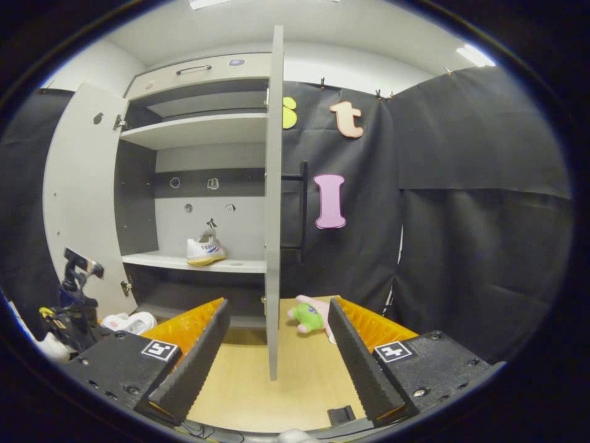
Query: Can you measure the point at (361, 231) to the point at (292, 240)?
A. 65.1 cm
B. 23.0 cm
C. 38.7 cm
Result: C. 38.7 cm
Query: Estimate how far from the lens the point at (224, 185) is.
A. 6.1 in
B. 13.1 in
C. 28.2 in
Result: C. 28.2 in
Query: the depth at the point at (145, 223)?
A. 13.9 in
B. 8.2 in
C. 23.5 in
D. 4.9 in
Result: C. 23.5 in
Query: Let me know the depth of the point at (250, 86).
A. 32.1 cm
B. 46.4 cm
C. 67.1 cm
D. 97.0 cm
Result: B. 46.4 cm
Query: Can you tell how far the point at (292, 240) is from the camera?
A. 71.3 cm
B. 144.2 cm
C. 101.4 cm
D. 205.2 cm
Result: C. 101.4 cm
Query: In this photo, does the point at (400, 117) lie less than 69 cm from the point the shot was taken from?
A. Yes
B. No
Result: B. No
